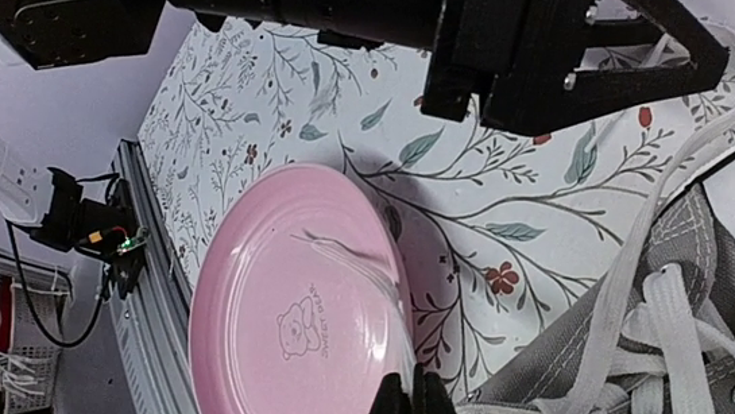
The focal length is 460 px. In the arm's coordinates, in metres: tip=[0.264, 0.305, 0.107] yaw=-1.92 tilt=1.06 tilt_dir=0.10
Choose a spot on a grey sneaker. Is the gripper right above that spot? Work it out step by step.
Grey sneaker: at (681, 367)
Going straight down, the gripper lands at: (518, 377)
Error right in the picture ~ 0.053 m
Error up in the picture ~ -0.002 m
Picture right, in the arm's axes = (cos(yaw), sin(yaw)) = (cos(-1.92), sin(-1.92)) = (-0.342, -0.940)
Picture up, in the arm's axes = (-sin(yaw), cos(yaw)) = (0.940, -0.342)
Move = error right * picture right + error up * picture up = 0.053 * (-0.342, -0.940) + (-0.002) * (0.940, -0.342) = (-0.020, -0.049) m
New position = tip + move = (0.264, 0.305) + (-0.020, -0.049) = (0.244, 0.256) m
Distance to move = sqrt((-0.020)**2 + (-0.049)**2) = 0.053 m
Lined up (within 0.02 m)? 0.053 >= 0.02, so no
